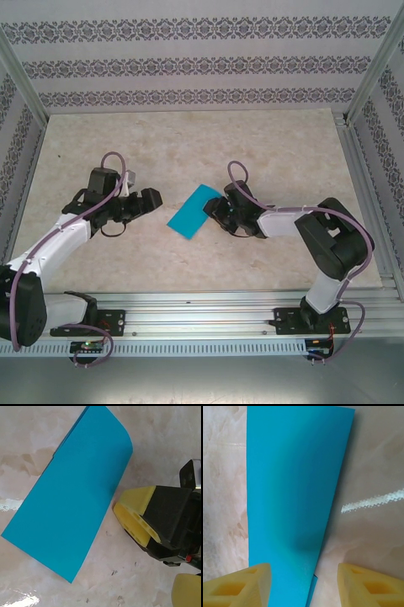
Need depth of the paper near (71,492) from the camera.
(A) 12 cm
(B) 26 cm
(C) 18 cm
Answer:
B
